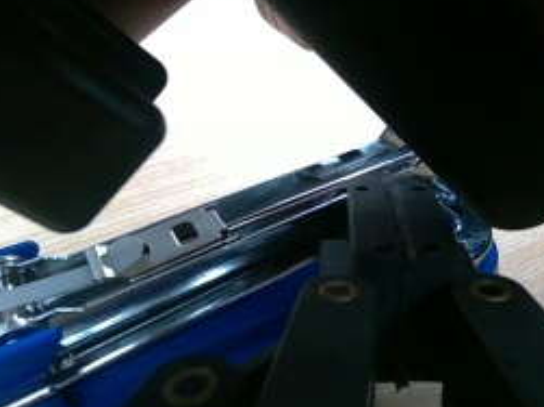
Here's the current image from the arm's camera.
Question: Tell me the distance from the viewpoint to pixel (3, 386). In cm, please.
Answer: 8.6 cm.

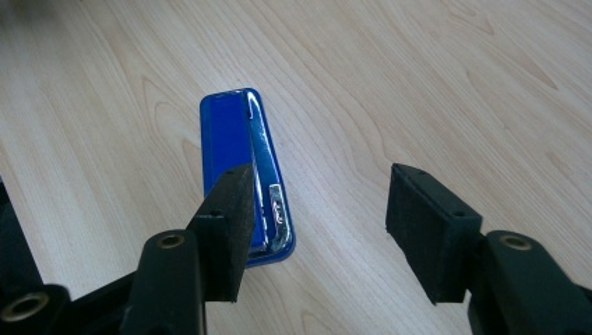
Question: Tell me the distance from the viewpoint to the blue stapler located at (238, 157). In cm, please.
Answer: 21.7 cm.

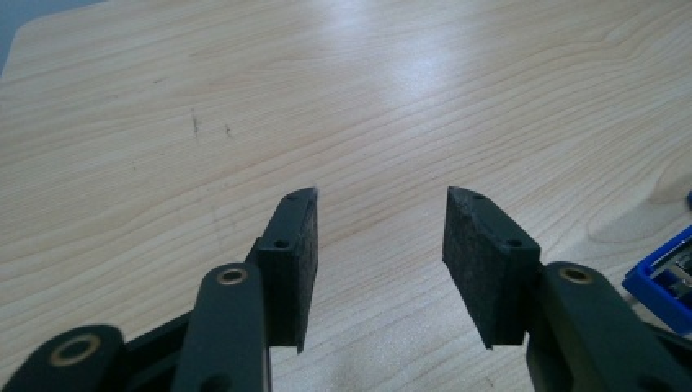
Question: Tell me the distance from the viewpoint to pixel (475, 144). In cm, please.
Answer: 21.5 cm.

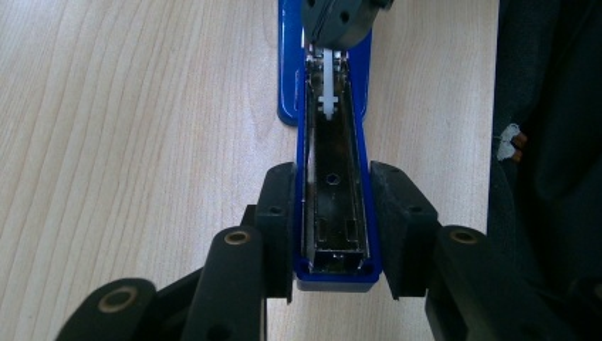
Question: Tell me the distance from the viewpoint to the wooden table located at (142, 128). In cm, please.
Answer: 17.6 cm.

